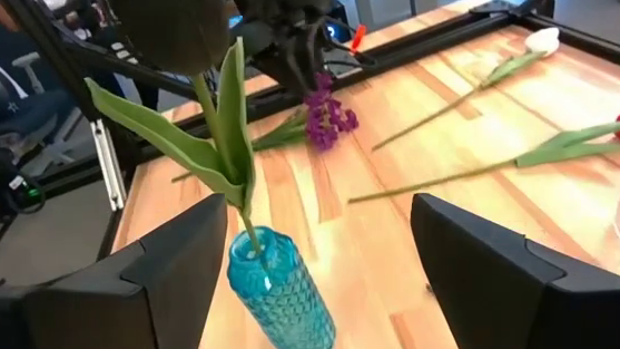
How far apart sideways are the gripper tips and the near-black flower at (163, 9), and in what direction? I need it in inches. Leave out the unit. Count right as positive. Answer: -1.7
